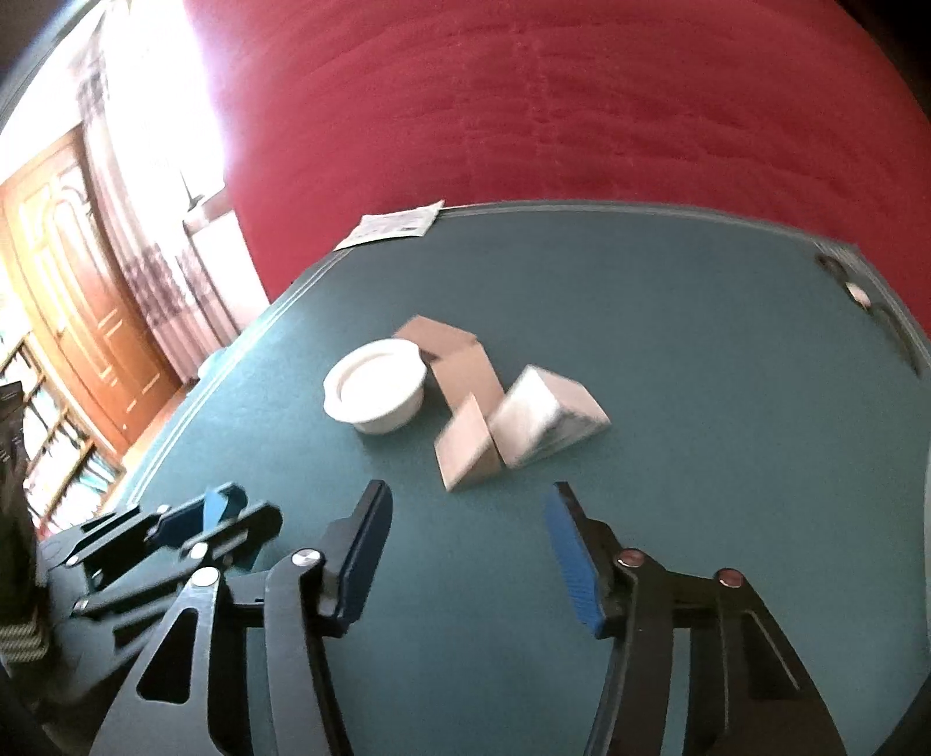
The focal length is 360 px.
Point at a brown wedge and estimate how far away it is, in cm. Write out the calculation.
Pixel: (468, 448)
Endpoints: (451, 416), (475, 481)
Size in the image = √((475 − 451)² + (481 − 416)²) = 69 px
True size ≈ 3.3 cm
Depth = focal length × true size / size in the image = 360 × 3.3 / 69 = 17.2 cm
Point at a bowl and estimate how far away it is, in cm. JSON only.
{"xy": [379, 386], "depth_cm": 20.1}
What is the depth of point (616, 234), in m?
0.320
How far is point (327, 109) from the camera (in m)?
0.420
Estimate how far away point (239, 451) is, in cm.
22.0
